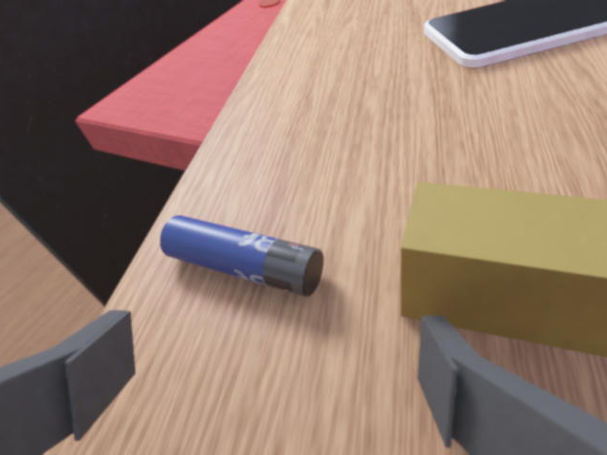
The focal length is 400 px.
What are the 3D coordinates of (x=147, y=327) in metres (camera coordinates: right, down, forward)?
(-0.058, 0.038, 0.155)

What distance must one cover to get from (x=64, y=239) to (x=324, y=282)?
521mm

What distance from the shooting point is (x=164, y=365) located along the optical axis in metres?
0.143

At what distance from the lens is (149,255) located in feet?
0.594

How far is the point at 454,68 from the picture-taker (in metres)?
0.246

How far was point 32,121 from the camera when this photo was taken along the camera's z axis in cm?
49.0

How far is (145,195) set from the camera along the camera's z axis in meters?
0.660

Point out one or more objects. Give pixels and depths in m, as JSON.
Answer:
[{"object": "coin", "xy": [268, 3], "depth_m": 0.383}, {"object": "block", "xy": [568, 272], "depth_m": 0.097}, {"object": "battery", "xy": [244, 254], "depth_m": 0.149}, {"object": "phone", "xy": [536, 27], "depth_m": 0.248}]

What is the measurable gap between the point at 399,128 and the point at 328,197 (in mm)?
62

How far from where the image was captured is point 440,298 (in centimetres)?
12.3

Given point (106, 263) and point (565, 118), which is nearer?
point (565, 118)

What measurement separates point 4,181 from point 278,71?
383 mm

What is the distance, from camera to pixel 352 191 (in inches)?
7.35

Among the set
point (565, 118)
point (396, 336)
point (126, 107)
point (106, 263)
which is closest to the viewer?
point (396, 336)

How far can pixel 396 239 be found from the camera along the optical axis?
0.533ft

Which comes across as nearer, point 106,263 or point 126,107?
point 126,107

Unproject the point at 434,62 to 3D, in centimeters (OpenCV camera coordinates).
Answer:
(8.5, -10.6, 25.6)

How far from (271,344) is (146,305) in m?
0.056
